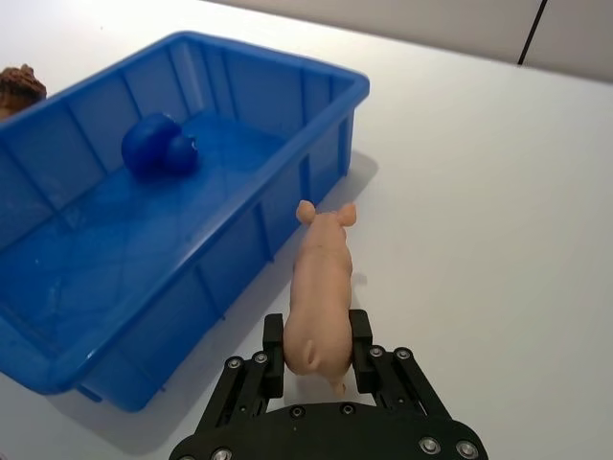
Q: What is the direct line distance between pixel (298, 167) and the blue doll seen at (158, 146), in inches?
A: 4.9
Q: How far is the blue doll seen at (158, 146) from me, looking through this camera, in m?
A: 0.281
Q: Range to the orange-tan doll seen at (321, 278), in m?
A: 0.169
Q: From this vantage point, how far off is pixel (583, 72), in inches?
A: 14.8
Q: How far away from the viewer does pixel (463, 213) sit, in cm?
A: 26.2
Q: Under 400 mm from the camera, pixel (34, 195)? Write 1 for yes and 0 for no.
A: 1
